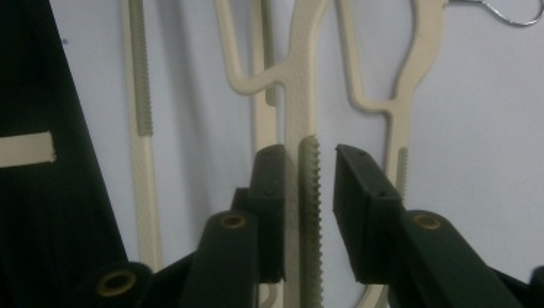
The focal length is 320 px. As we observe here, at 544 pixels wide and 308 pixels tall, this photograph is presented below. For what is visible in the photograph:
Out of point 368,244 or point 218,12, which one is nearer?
point 368,244

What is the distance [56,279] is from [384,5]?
244 millimetres

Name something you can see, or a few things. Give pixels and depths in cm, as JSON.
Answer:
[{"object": "cream strip", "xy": [16, 149], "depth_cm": 16.8}]

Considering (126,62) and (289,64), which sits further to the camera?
(126,62)

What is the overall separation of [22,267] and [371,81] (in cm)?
21.1

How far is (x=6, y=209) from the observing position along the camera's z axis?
16.2 cm

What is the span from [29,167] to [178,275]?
15.3 cm

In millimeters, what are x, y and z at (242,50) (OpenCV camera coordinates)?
(-17, -62, 189)

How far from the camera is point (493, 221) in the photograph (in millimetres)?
181

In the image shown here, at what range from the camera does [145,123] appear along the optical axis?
175mm

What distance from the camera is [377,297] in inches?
6.47

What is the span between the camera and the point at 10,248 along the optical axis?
0.16 meters

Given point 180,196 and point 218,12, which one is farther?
point 218,12

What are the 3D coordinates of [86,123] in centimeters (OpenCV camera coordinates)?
(-10.0, -1.7, 17.2)

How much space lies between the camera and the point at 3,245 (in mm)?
159

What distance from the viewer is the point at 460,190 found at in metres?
0.18

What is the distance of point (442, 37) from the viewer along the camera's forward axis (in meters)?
0.20

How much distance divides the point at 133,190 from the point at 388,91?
0.16 meters
